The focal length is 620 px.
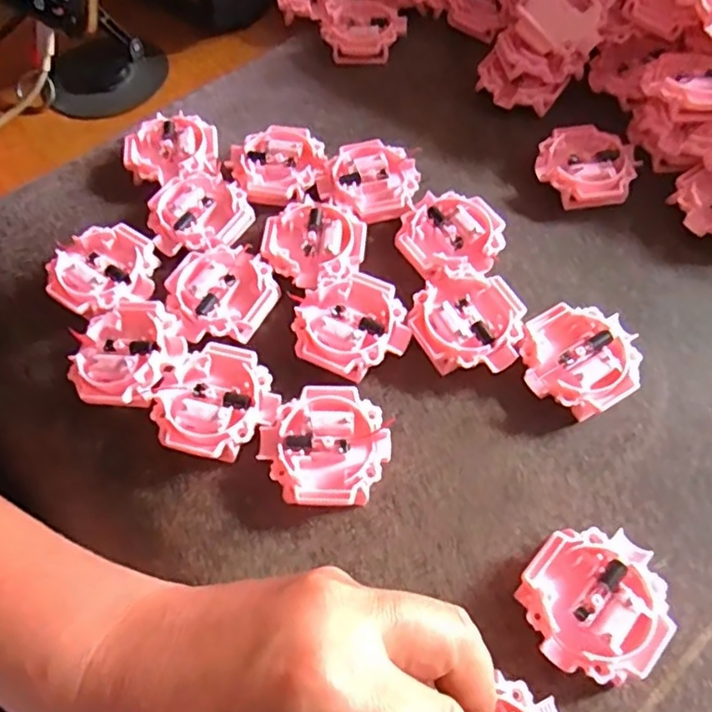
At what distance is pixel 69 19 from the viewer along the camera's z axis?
34.2 centimetres

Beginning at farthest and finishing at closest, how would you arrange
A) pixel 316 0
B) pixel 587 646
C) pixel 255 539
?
pixel 316 0
pixel 255 539
pixel 587 646

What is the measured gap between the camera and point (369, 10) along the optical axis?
16.32 inches

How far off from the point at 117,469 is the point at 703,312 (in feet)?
0.961

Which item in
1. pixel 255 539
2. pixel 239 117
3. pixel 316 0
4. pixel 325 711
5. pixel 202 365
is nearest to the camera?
pixel 325 711

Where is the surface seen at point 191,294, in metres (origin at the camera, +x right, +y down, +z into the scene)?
(-0.081, -0.030, 0.302)

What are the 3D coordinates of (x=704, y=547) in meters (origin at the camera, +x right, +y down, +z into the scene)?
(0.144, 0.079, 0.254)

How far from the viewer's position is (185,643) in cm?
18.5

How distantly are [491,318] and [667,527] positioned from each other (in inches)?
4.60

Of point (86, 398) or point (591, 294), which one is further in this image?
point (591, 294)

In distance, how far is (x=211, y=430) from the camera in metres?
0.269

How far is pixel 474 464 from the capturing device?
0.273 metres

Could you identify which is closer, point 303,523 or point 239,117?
point 303,523

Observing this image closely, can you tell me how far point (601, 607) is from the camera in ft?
0.758

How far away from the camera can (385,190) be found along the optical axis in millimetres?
340

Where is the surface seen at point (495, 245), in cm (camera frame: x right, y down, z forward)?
(7.1, -5.7, 31.6)

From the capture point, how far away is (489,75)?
38.0 cm

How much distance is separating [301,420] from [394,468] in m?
0.047

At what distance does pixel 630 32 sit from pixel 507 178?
0.402ft

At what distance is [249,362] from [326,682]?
0.152m

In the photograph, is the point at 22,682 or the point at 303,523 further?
the point at 303,523

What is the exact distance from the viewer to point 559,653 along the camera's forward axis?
0.226 metres

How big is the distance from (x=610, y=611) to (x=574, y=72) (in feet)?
0.998
